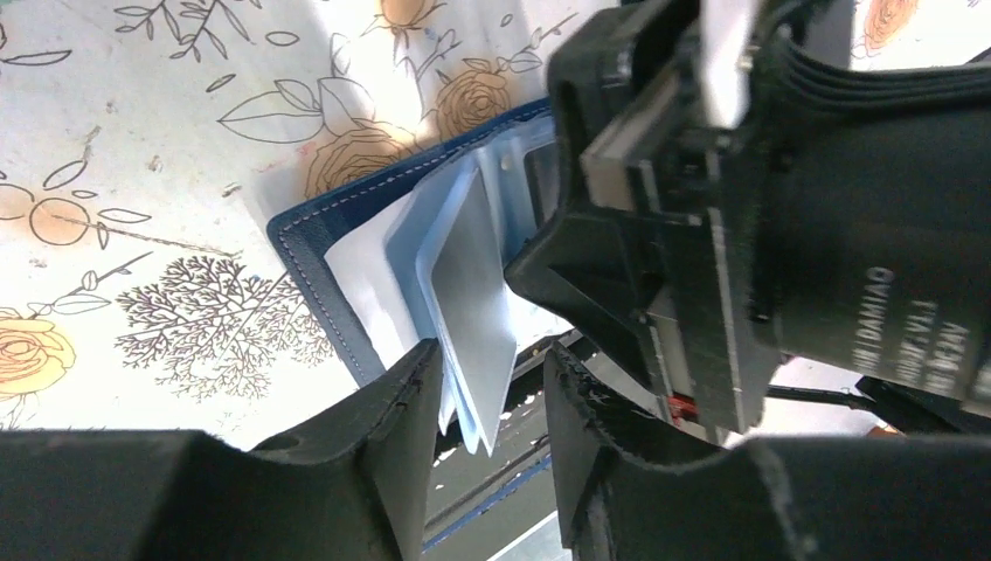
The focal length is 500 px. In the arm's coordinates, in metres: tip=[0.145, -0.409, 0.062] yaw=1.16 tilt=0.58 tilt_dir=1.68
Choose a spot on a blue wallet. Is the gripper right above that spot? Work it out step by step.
Blue wallet: pixel (307, 228)
Going straight down, the gripper lands at: (473, 328)
Error right in the picture ≈ -0.037 m
Error up in the picture ≈ 0.030 m
Picture right, in the arm's axes = (cos(yaw), sin(yaw)) = (cos(1.16), sin(1.16)) = (0.399, 0.917)
Picture up, in the arm's axes = (-sin(yaw), cos(yaw)) = (-0.917, 0.399)
Move = error right × picture right + error up × picture up = -0.037 × (0.399, 0.917) + 0.030 × (-0.917, 0.399) = (-0.042, -0.022) m
Goal = tip + move = (0.145, -0.409) + (-0.042, -0.022) = (0.103, -0.431) m
Distance to move = √((-0.042)² + (-0.022)²) = 0.047 m
Lined up (within 0.02 m)? 0.047 ≥ 0.02, so no
